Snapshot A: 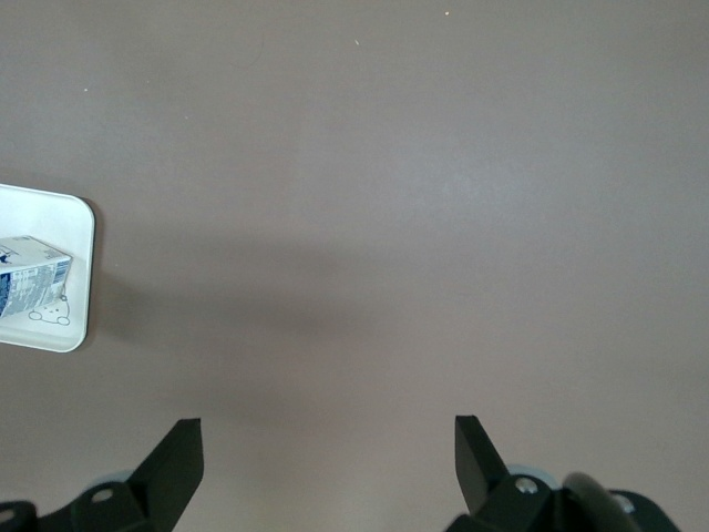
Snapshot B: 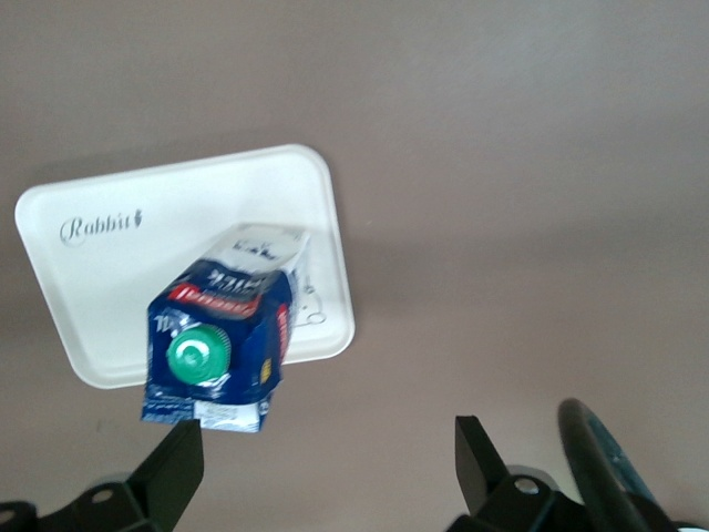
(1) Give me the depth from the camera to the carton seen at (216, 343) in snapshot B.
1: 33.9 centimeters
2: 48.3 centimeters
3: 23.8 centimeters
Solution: 3
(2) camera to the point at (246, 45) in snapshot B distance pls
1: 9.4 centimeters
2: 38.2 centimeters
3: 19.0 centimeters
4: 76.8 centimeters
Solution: 2
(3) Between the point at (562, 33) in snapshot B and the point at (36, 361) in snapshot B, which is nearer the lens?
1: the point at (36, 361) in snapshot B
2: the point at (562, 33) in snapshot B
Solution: 2
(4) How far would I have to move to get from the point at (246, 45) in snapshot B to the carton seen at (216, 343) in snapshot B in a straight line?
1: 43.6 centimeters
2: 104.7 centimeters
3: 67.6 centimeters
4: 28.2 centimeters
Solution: 4
